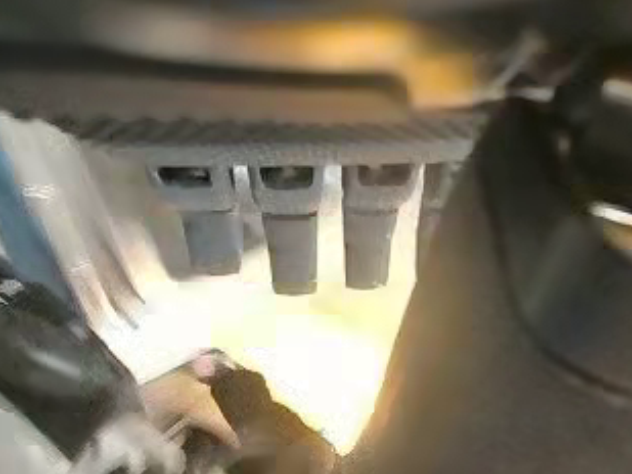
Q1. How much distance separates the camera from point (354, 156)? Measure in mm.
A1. 83

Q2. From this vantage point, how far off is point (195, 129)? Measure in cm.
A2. 7.3

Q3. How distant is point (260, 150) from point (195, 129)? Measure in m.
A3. 0.011

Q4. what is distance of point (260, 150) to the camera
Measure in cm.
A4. 8.2

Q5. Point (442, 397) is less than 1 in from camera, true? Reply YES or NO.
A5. NO

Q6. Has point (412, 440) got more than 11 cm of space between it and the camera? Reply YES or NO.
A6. NO

